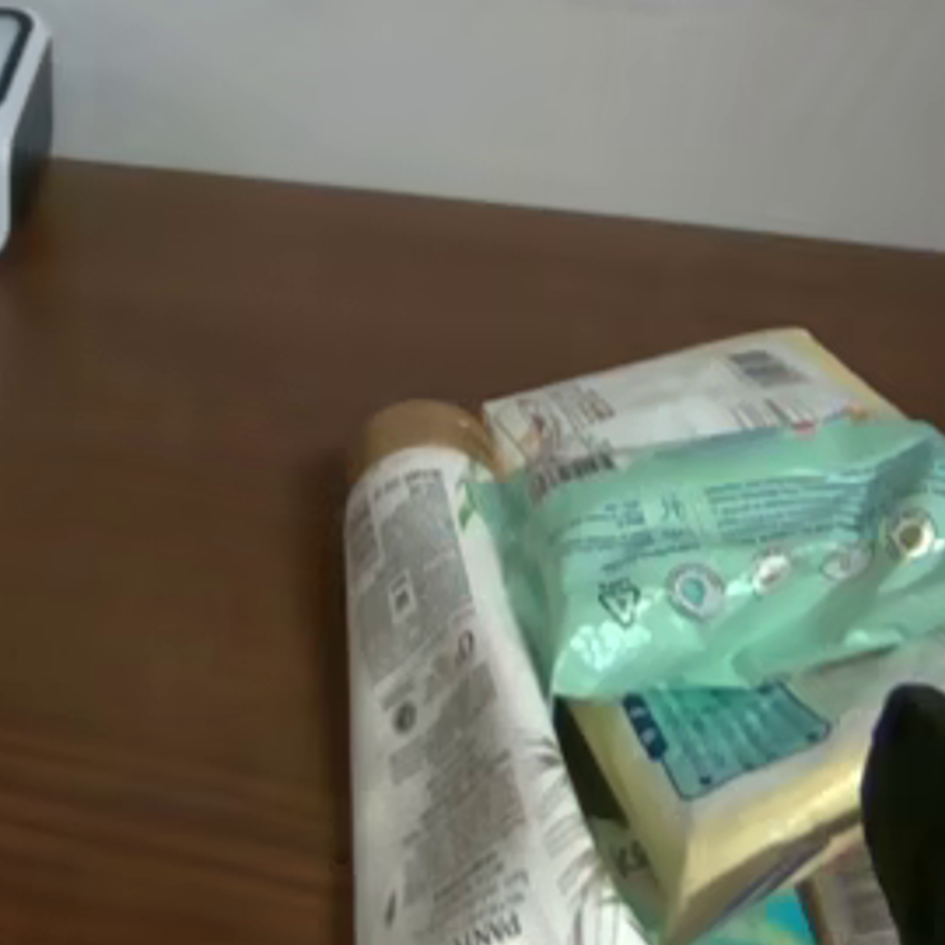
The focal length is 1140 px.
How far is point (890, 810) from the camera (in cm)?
9.1
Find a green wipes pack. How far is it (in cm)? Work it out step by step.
Location: (733, 558)
Endpoints: (766, 432), (803, 671)
Size in pixels = √((803 - 766)² + (671 - 432)²) = 242 px
Physical size ≈ 5.9 cm
Distance from the camera = focal length × physical size / size in pixels = 1140 × 5.9 / 242 = 27.8 cm
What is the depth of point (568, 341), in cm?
50.2
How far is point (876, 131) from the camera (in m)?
0.585
